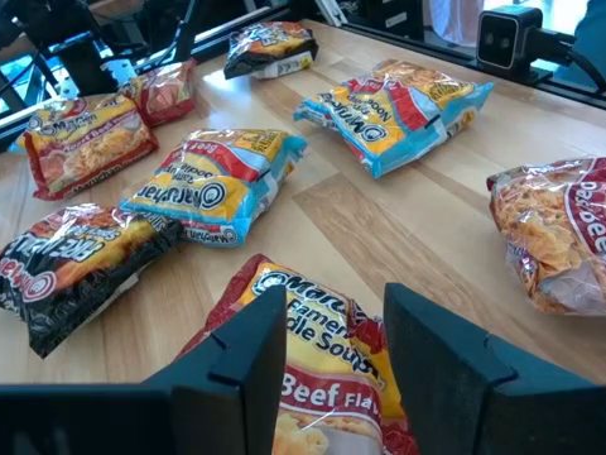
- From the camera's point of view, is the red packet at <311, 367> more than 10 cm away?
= Yes.
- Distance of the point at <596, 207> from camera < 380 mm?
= Yes.
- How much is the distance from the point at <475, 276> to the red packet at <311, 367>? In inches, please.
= 4.4
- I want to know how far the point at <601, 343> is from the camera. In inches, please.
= 7.3
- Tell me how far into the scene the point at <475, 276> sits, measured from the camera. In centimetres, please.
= 23.1
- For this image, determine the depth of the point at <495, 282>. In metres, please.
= 0.225
